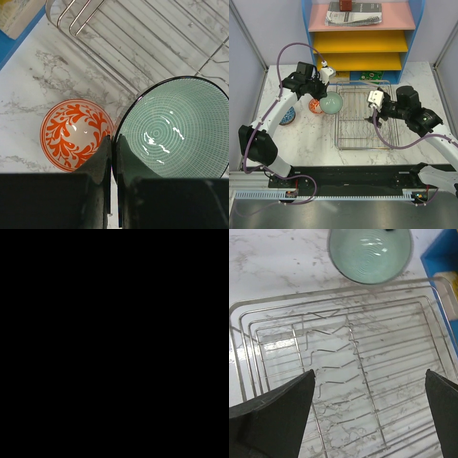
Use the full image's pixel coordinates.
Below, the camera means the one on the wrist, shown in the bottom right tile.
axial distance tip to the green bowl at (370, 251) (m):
0.24
